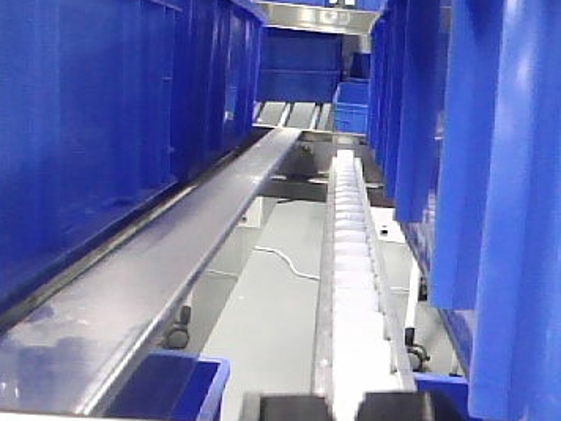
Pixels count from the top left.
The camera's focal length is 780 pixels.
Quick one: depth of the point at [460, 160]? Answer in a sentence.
That's 24.8cm.
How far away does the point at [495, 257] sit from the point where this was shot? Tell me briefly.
21.7cm or so.
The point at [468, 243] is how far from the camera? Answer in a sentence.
Its depth is about 24.5cm.
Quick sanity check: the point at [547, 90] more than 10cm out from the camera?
yes
